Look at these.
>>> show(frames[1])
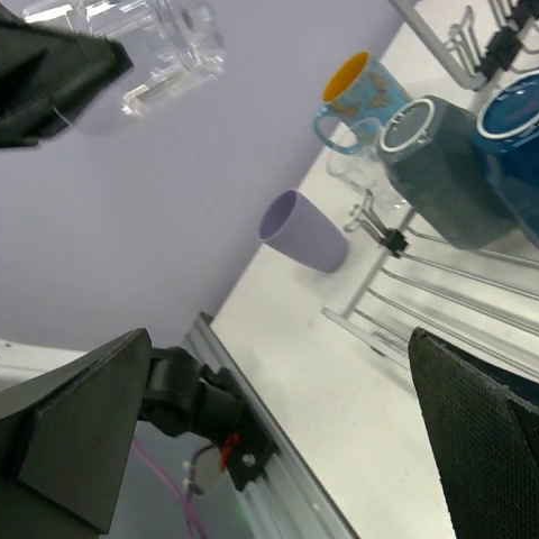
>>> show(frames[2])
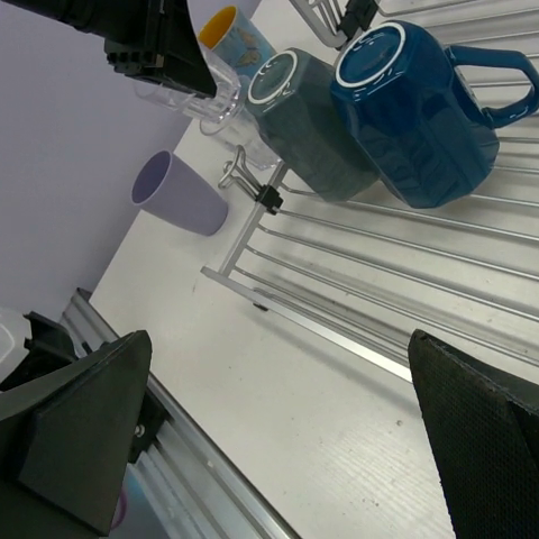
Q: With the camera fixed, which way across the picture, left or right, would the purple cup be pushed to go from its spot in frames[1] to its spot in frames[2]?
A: left
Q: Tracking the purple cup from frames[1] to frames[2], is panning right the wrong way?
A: yes
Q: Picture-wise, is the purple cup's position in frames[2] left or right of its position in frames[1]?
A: left
